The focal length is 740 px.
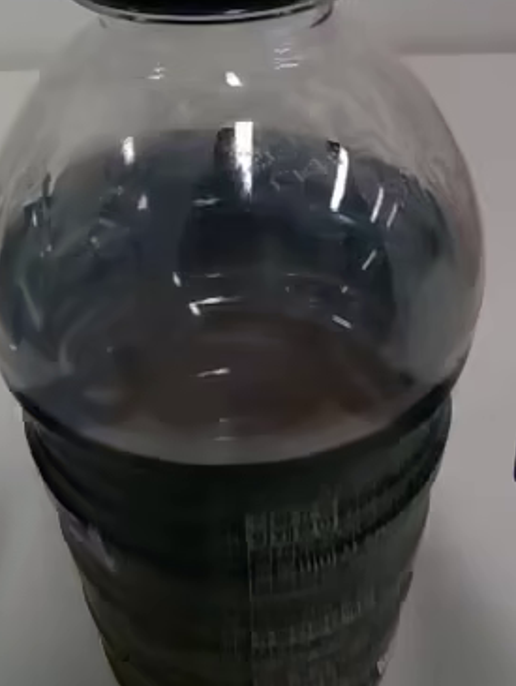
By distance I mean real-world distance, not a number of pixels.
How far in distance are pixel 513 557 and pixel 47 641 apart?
0.119 meters

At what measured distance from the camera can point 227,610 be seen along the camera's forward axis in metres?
0.113

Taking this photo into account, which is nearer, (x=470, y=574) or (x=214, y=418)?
(x=214, y=418)

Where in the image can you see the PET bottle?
(237, 319)

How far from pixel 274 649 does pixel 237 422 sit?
0.175ft

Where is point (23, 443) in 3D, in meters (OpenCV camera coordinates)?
(-0.071, 0.030, 0.228)

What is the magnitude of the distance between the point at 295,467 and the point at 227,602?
1.22 inches

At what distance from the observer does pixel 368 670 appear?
0.156 metres

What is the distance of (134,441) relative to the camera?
3.56 inches

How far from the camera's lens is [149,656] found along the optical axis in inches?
5.37

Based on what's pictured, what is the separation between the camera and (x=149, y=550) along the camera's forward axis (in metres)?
0.105

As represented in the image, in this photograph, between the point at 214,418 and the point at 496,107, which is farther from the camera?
the point at 496,107

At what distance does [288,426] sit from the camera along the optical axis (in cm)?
8.9

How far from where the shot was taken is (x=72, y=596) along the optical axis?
19.5 cm

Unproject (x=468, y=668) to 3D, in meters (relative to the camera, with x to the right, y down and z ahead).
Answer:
(0.049, 0.075, 0.182)

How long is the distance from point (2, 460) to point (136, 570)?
127 mm

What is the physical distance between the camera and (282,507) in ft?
0.316

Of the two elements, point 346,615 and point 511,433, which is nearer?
point 346,615
